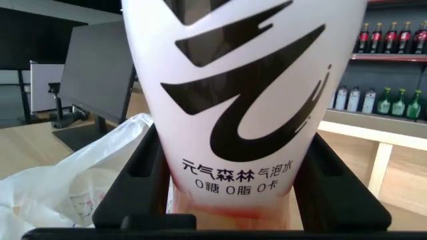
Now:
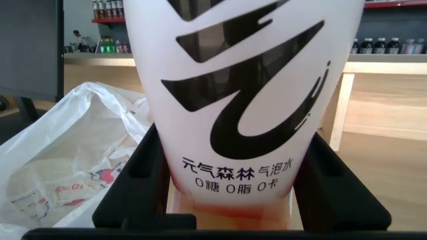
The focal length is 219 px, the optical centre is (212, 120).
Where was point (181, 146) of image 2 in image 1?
moved
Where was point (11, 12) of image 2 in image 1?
[107, 53]
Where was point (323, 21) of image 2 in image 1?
on the gripper
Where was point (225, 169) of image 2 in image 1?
moved
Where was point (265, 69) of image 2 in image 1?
on the gripper
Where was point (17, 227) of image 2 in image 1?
[67, 219]
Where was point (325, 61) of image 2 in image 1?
on the gripper
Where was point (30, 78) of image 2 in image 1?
[106, 102]
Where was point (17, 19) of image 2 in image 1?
[109, 58]
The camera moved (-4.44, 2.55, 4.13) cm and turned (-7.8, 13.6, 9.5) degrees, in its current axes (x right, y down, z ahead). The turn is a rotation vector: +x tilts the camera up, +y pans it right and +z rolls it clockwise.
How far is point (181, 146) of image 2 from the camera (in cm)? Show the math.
Same point in image 1: it moved, so can't triangulate
Depth by eye ~ 7.3 cm
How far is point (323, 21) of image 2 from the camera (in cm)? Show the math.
Same point in image 1: it moves with the camera, so can't triangulate
Depth by eye ~ 4.9 cm
